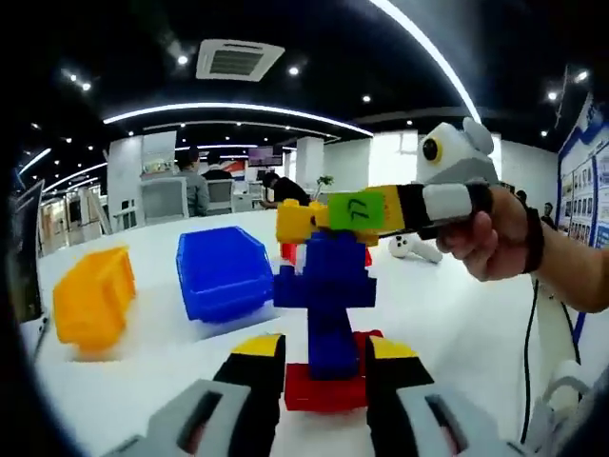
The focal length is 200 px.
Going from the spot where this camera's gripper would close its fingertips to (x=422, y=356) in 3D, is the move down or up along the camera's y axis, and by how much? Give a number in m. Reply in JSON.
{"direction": "down", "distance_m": 0.066}

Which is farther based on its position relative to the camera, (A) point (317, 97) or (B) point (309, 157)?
(B) point (309, 157)

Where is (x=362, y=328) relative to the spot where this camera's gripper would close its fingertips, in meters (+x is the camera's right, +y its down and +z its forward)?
(0.053, 0.047, 0.095)

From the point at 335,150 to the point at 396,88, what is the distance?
10.863ft

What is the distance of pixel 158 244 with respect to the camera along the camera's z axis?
0.477 m

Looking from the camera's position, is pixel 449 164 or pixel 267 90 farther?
pixel 267 90

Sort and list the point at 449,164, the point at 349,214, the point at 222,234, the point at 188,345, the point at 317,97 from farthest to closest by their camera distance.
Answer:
the point at 317,97 > the point at 222,234 > the point at 188,345 > the point at 449,164 > the point at 349,214

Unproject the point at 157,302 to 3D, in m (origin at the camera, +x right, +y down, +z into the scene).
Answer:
(-0.247, 0.086, 0.225)

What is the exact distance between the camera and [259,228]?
2.158 ft

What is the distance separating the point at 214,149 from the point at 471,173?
6.446 metres

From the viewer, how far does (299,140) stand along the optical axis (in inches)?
213.96

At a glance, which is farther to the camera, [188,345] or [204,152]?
[204,152]

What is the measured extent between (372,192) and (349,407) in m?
0.119

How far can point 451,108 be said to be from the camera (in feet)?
8.283

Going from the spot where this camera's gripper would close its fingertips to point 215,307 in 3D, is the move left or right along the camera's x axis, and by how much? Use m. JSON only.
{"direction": "left", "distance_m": 0.113}

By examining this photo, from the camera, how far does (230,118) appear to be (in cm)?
378.4

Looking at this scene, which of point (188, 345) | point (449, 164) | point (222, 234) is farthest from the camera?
point (222, 234)

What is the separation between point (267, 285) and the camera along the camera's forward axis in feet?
0.769

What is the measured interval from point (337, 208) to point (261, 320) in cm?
18.2

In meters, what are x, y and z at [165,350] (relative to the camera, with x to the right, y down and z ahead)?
(-0.168, 0.114, 0.148)

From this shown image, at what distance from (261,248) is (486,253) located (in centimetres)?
24.5

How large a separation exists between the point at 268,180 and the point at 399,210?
9.145 feet

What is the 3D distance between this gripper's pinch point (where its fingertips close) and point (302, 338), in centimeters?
9.4

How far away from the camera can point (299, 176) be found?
5.620 m

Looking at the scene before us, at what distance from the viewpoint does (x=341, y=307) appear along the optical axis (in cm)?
11.2

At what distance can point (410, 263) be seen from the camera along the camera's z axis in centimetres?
41.6

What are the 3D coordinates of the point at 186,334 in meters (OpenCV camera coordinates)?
(-0.154, 0.103, 0.181)
